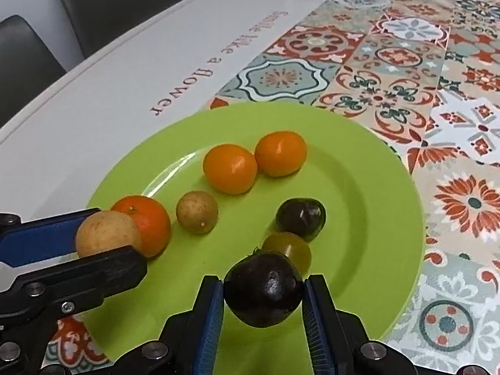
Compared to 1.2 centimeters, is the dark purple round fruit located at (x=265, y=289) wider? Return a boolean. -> true
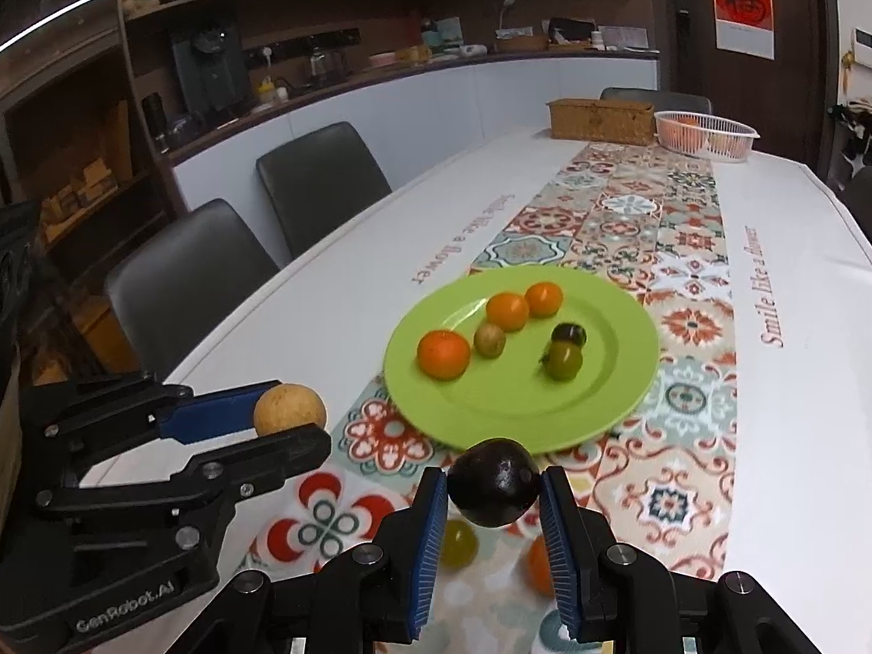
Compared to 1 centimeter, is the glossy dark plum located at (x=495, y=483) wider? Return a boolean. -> true
